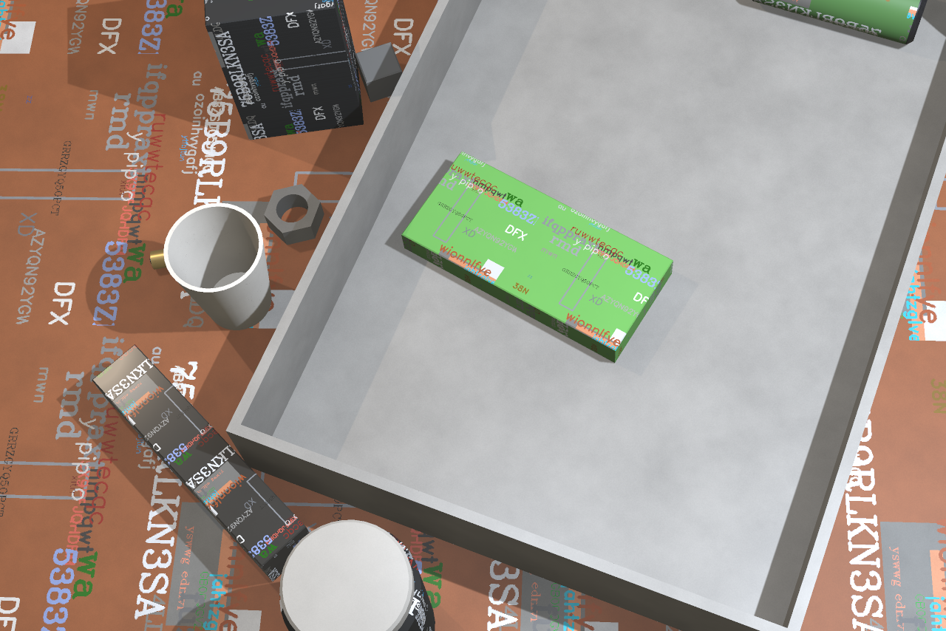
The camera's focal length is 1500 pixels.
Length of the straight line joining the spot at (360, 426) and the nut at (290, 201)? Roughly is fine.
=> 0.19 m
2 m: is the cup at (219, 261) farther than that from the camera? Reply YES or NO.
=> NO
Depth of the nut at (290, 201) from the viewer? Roughly is fine.
=> 1.17 m
Quick check: how far is the cup at (219, 261) from the box at (287, 63)? Roughly is fine.
=> 0.16 m
